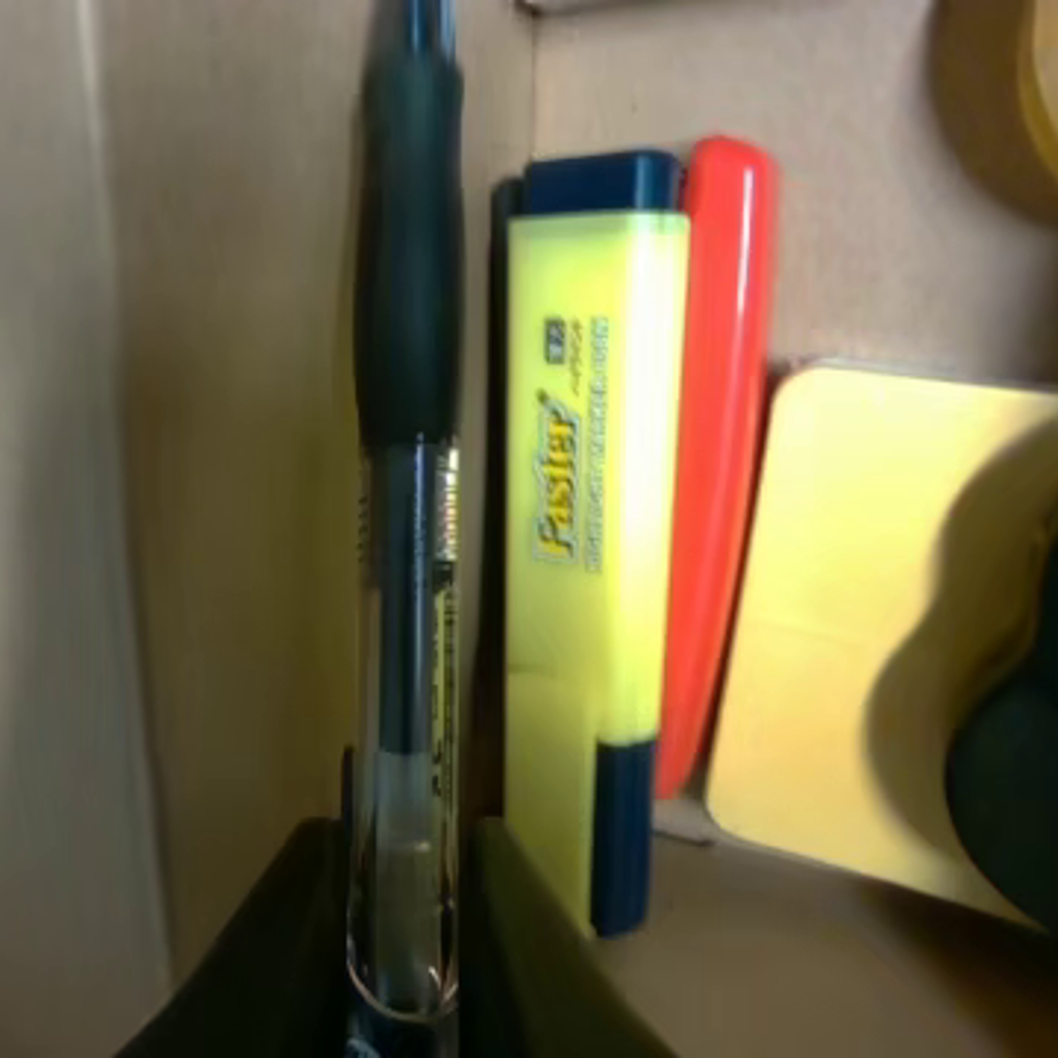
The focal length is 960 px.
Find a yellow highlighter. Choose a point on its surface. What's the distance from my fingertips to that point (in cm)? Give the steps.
Where the fingertips would meet: pixel (389, 868), depth ≈ 9.5 cm
Yellow highlighter: pixel (598, 263), depth ≈ 12.4 cm
Forward = object depth - fingertip depth = 12.4 - 9.5 = 2.9 cm
Right of the fingertips ≈ 2.7 cm
Down from the fingertips ≈ -6.8 cm
Total distance = √(forward² + right² + down²) = √(2.9² + 2.7² + (-6.8)²) = 7.9 cm
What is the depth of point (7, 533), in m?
0.102
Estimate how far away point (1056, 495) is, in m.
0.127
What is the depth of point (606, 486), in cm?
13.0
